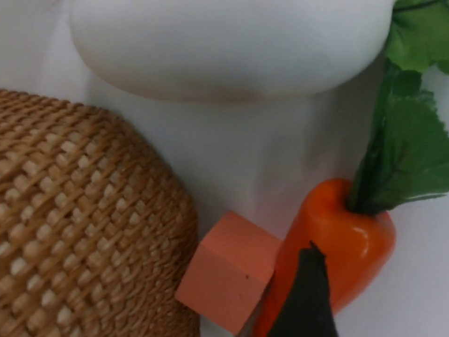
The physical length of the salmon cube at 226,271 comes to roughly 0.05 m.
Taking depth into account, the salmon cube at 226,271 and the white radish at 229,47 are 0.09 m apart.
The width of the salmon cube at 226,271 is 0.03 m.
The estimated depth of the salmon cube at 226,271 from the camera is 0.17 m.
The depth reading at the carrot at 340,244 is 0.15 m.
